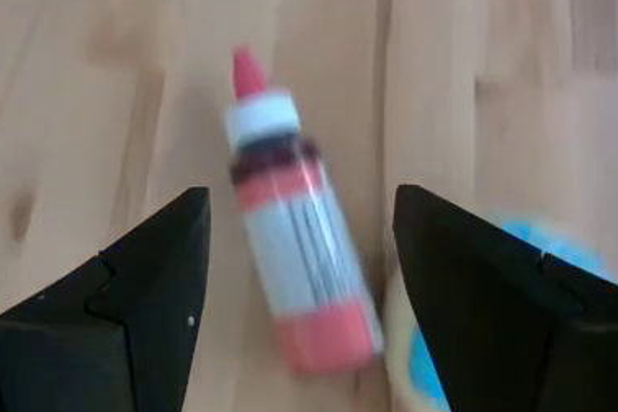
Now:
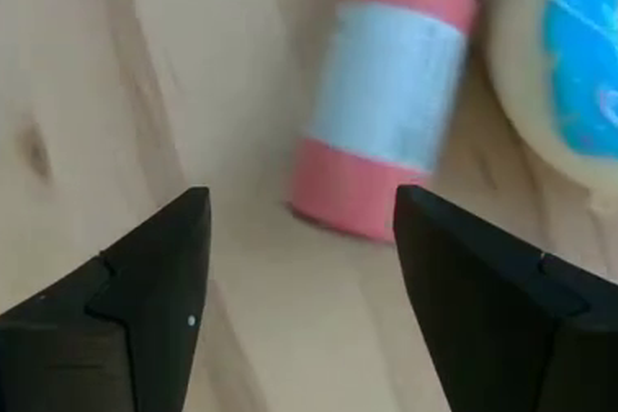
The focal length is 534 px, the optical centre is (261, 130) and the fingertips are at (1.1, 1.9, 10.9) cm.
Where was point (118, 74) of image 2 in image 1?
[116, 184]
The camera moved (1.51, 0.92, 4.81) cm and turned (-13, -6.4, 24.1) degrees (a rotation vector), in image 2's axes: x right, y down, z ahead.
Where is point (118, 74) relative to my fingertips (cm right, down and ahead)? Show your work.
Same point in image 1: (116, 184)
Lens distortion: small
Corrected for the turn = (116, 184) rotated by (13, 6.4, -24.1) degrees = (186, 107)
Shift in x = 186 - 118 = 68 px
Pixels from centre = 186 - 261 = -75 px
Depth = (focal length × move right - pixels from centre × move ahead) / shift = (534 × 1.51 - (-75) × 4.81) / 68 = (806.34 - (-360.75)) / 68 = 1167.09 / 68 = 17.2 cm
Right of the camera = (x - centre x) × depth / focal length = (118 - 261) × 17.2 / 534 = -4.6 cm
Down from the camera = (y - centre y) × depth / focal length = (74 - 130) × 17.2 / 534 = -1.8 cm
Offset = (right, down, depth) - fingertips = (-4.6, -1.8, 17.2) - (1.1, 1.9, 10.9) = (-5.7, -3.7, 6.3) cm
Between the fingers? no
